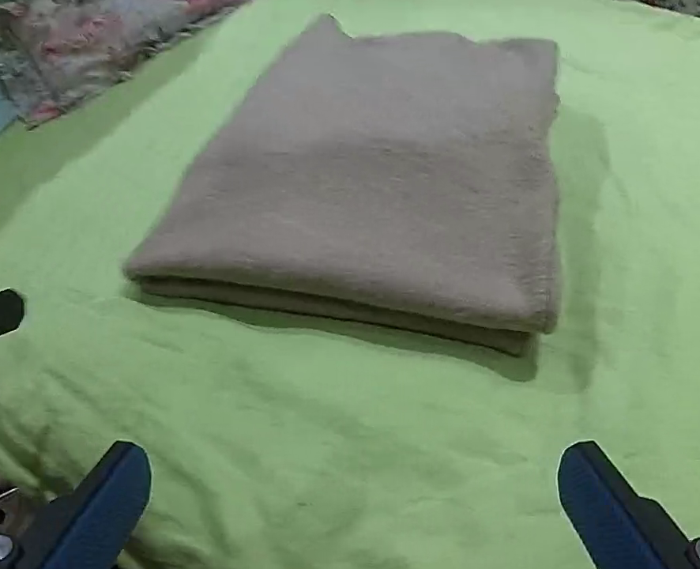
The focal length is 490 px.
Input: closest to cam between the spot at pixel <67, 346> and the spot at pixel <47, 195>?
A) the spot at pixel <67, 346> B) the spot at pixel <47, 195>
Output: A)
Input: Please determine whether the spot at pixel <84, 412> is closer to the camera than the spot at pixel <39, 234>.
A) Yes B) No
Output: A)
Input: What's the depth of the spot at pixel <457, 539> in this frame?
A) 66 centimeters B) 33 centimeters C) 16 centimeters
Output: C)
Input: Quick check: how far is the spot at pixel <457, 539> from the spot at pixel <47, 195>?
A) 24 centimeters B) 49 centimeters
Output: B)
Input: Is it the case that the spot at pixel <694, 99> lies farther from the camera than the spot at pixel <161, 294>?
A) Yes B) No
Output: A)
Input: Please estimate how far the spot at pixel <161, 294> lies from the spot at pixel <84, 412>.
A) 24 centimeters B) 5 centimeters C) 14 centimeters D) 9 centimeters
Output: D)
